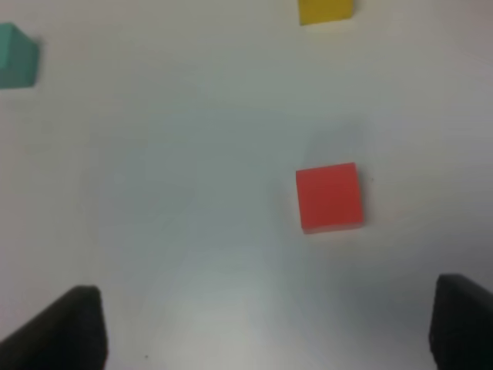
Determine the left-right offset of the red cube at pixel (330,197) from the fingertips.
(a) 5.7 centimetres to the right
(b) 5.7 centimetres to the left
(a) 5.7 centimetres to the right
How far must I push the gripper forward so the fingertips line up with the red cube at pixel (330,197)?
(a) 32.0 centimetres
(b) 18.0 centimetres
(b) 18.0 centimetres
